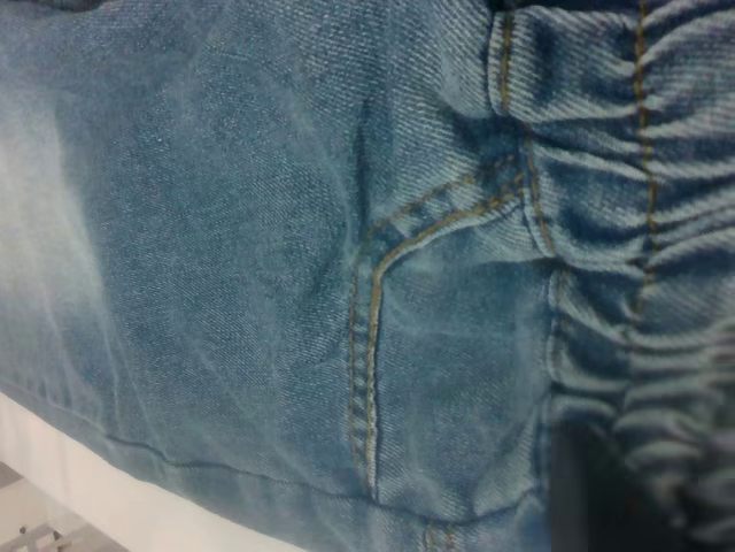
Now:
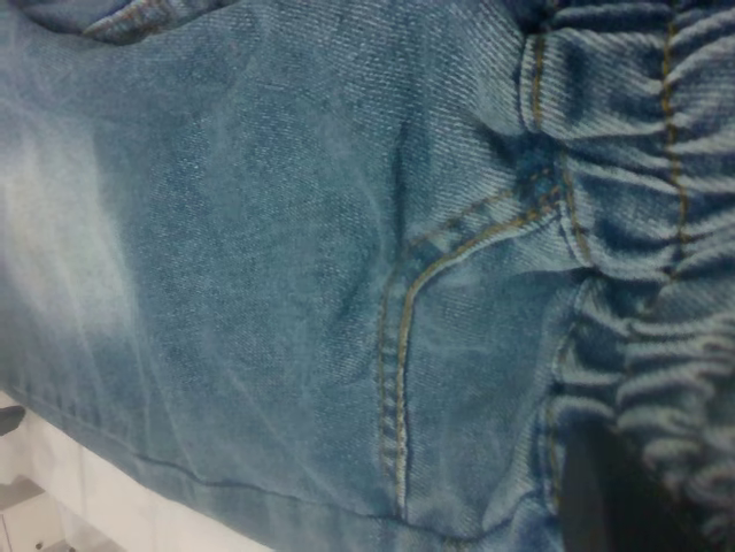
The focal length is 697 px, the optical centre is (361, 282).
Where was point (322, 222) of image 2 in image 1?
[288, 198]
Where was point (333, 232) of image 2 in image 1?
[302, 209]
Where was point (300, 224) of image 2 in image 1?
[266, 201]
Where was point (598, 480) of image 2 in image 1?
on the gripper
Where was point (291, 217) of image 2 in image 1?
[256, 194]
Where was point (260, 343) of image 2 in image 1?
[229, 323]
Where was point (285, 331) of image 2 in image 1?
[254, 311]
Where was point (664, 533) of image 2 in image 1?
on the gripper
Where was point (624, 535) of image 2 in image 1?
on the gripper
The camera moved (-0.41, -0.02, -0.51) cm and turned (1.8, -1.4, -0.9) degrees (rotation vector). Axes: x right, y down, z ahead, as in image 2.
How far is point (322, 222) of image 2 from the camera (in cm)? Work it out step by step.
Match in image 1: (288, 198)
Lens distortion: small
Without the rotation = (288, 198) rotated by (-1.8, 1.4, 0.9) degrees = (307, 219)
Parallax in x = 307 - 322 = -15 px
Pixels from centre = 307 - 361 = -54 px
Depth = (focal length * move right - pixels from centre * move ahead) / parallax = (697 * (-0.41) - (-54) * (-0.51)) / (-15) = (-285.77 - 27.54) / (-15) = -313.31 / (-15) = 20.9 cm
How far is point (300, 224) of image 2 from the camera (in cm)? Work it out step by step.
Match in image 1: (266, 201)
Lens distortion: small
Without the rotation = (266, 201) rotated by (-1.8, 1.4, 0.9) degrees = (285, 222)
Parallax in x = 285 - 300 = -15 px
Pixels from centre = 285 - 361 = -76 px
Depth = (focal length * move right - pixels from centre * move ahead) / parallax = (697 * (-0.41) - (-76) * (-0.51)) / (-15) = (-285.77 - 38.76) / (-15) = -324.53 / (-15) = 21.6 cm
